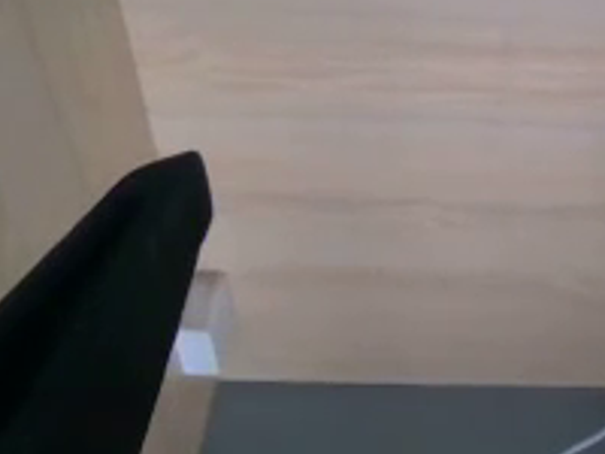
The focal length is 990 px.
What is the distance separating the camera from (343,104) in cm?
94.1

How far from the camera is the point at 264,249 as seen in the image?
1.092 m

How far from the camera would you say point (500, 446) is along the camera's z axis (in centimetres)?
118.6

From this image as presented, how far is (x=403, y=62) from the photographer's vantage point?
35.38 inches

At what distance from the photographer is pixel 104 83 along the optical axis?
2.827 feet

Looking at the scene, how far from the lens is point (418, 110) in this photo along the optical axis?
0.938 m

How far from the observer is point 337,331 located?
3.892 feet

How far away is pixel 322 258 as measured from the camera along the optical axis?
43.18 inches

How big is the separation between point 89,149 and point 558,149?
41.9 cm

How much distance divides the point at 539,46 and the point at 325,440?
569mm

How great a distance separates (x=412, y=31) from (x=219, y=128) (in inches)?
8.26

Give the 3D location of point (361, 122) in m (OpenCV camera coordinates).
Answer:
(0.059, -0.094, 0.954)

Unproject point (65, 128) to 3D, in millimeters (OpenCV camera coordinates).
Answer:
(-162, -69, 787)

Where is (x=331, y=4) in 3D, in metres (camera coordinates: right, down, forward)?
(0.028, -0.183, 0.864)

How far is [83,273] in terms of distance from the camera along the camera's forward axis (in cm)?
11.2
